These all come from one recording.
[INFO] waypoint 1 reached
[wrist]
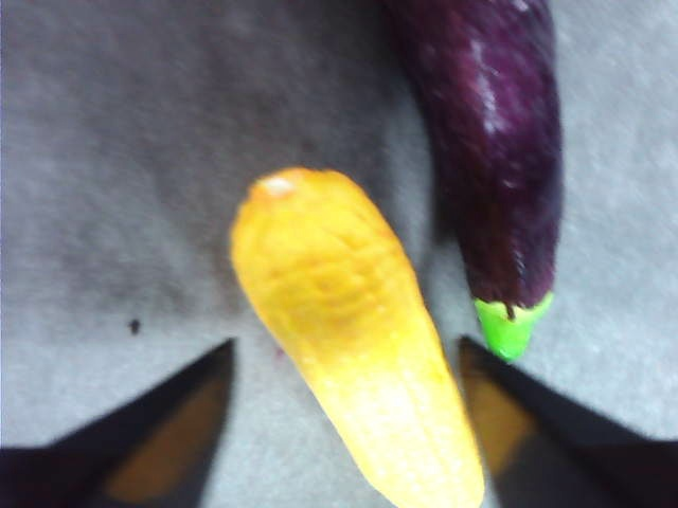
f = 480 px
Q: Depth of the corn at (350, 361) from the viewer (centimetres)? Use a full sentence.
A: Relative to the camera, the corn at (350, 361) sits at a depth of 11.6 cm.
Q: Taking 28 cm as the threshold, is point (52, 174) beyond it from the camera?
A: no
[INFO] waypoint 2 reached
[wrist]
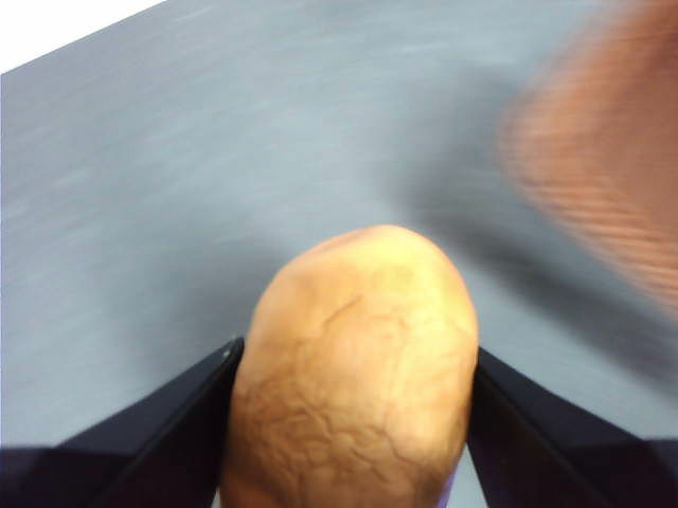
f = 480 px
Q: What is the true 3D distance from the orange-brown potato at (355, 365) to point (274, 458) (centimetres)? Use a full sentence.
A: The straight-line distance between the orange-brown potato at (355, 365) and point (274, 458) is 2.3 cm.
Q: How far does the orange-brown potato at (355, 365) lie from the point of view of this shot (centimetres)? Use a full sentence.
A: Looking through the camera, the orange-brown potato at (355, 365) is about 8.8 cm away.
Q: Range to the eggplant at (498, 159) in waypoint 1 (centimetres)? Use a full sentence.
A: As far as I can tell, the eggplant at (498, 159) in waypoint 1 is 12.8 cm from the camera.
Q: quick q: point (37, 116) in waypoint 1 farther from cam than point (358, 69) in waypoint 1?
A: no
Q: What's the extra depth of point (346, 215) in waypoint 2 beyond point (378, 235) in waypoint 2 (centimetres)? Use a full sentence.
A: The camera's distance to point (346, 215) in waypoint 2 is greater than its distance to point (378, 235) in waypoint 2 by 36.9 cm.
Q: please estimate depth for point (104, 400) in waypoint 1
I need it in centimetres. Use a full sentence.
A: Point (104, 400) in waypoint 1 sits 13.7 cm from the camera.
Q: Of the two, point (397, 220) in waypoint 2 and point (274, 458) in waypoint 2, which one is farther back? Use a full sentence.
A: From the camera's viewpoint, the farther of point (397, 220) in waypoint 2 and point (274, 458) in waypoint 2 is point (397, 220) in waypoint 2.
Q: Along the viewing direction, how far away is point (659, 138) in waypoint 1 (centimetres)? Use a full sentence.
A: The distance between the camera and point (659, 138) in waypoint 1 comes out to 18.7 cm.
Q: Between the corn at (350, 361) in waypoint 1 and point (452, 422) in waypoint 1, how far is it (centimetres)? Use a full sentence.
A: From point (452, 422) in waypoint 1 to the corn at (350, 361) in waypoint 1 it is 3.6 cm.
